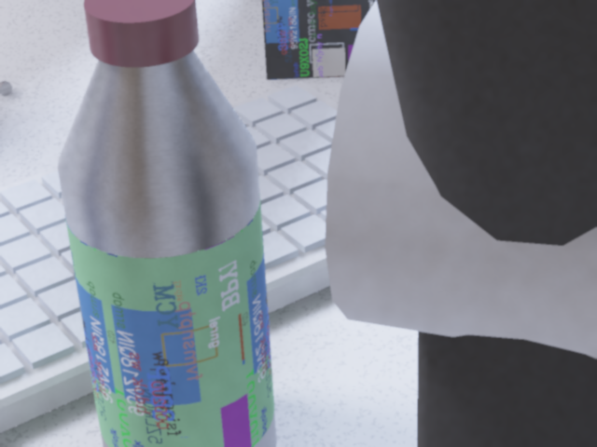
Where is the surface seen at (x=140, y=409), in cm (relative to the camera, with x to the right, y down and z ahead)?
(-4.8, 5.6, 40.8)

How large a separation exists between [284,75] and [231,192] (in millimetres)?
299

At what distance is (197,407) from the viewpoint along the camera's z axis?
1.335 feet

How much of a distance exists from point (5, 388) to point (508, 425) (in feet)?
0.724

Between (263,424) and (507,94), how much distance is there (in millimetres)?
237

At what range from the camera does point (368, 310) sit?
28.4cm

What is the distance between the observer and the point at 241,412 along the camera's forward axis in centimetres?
41.7

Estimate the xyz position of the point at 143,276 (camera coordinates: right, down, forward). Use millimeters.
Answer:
(-43, 15, 379)

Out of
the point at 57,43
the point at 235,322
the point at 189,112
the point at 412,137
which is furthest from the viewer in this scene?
the point at 57,43

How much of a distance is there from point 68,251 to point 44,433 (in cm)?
8.6

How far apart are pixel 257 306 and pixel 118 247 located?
0.052 m

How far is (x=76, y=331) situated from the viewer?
18.85 inches

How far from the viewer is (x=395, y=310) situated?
0.278 m

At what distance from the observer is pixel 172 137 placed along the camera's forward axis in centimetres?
36.6

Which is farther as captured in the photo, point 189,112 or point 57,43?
point 57,43

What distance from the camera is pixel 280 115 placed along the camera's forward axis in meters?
0.609

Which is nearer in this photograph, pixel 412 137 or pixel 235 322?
pixel 412 137

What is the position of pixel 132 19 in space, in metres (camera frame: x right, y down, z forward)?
(-0.043, -0.053, 0.353)

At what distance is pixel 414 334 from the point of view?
0.497 meters

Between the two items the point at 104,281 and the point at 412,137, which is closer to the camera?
the point at 412,137

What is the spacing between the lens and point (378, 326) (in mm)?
502

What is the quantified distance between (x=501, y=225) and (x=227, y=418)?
0.596ft

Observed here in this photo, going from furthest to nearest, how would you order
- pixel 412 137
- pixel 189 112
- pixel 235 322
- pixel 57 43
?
pixel 57 43 > pixel 235 322 > pixel 189 112 > pixel 412 137
